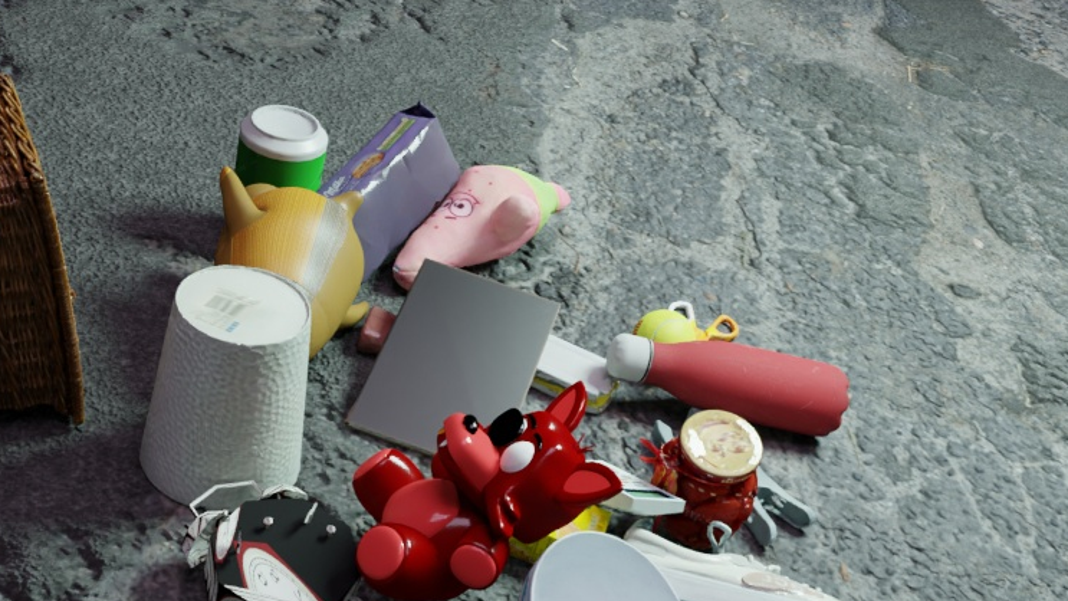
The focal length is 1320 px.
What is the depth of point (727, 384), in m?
1.244
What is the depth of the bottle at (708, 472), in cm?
112.5
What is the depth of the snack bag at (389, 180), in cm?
136.0
